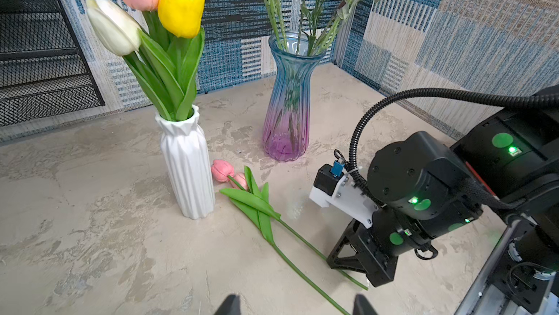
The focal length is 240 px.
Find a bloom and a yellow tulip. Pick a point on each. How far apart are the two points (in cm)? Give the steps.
Bloom: at (115, 26), depth ~ 19.3 cm
Yellow tulip: at (180, 7), depth ~ 18.7 cm
Difference in the image plane ~ 5.6 cm
Depth difference = 19.3 - 18.7 = 0.6 cm
Distance = sqrt(difference in the image plane**2 + depth difference**2) = sqrt(5.6**2 + 0.6**2) = 5.6 cm
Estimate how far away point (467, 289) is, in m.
0.397
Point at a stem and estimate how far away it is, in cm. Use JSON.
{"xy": [277, 249], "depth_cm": 39.3}
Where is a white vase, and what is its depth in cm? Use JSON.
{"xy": [183, 140], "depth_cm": 31.0}
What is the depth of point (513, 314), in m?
0.379
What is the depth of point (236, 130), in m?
0.594
